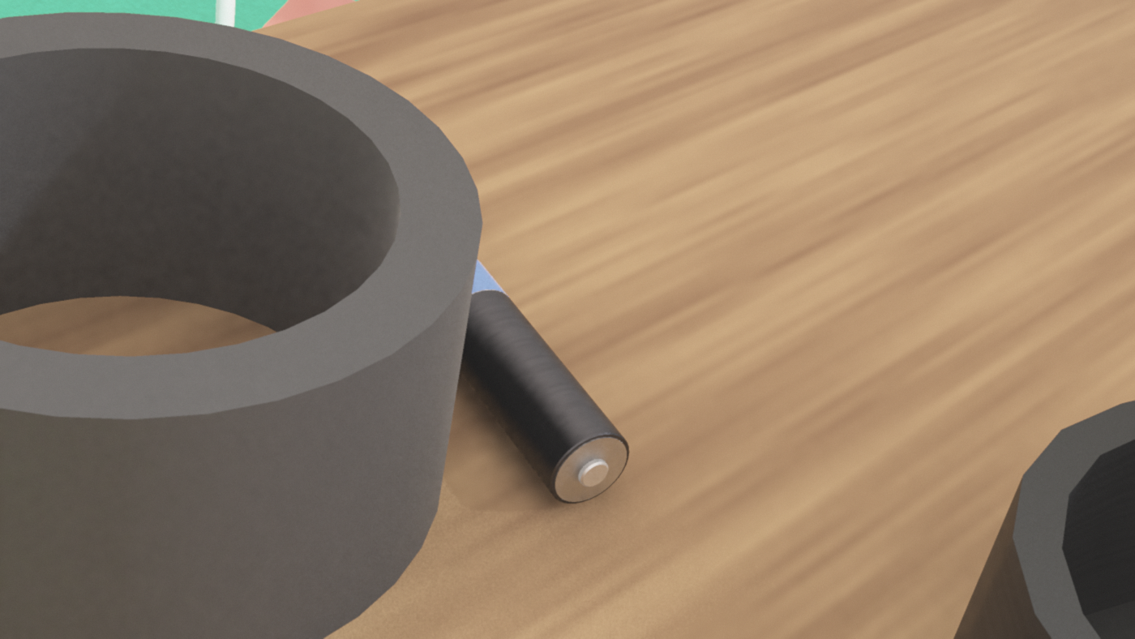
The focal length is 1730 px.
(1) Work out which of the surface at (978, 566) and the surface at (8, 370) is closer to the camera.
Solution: The surface at (8, 370) is nearer the lens.
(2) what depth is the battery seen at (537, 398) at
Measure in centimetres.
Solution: About 27.2 cm.
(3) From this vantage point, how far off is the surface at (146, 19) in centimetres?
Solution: About 27.6 cm.
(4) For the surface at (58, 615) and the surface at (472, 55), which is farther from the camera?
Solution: The surface at (472, 55) is deeper.
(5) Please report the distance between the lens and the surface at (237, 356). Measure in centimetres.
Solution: The depth is 21.3 cm.
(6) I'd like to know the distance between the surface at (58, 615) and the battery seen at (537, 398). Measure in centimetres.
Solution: Straight line: 8.3 cm.
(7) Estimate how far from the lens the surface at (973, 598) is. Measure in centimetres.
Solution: It's 24.0 cm away.
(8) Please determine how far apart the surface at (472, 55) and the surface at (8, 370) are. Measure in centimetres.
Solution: About 19.7 cm.
